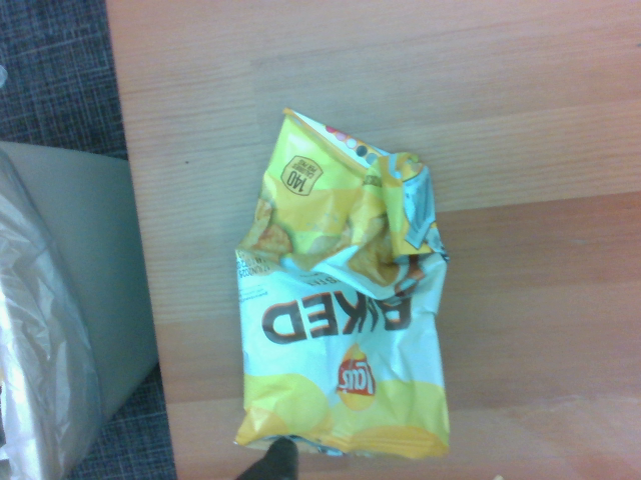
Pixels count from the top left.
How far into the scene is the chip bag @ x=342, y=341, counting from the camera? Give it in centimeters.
26.5 cm
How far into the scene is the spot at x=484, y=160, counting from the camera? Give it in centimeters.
28.1 cm
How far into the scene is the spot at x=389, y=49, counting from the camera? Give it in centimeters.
28.0 cm
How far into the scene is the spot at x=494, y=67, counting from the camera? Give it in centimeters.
27.6 cm
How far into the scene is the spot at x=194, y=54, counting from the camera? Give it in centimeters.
29.1 cm
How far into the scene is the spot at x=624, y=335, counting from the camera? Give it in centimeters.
28.5 cm
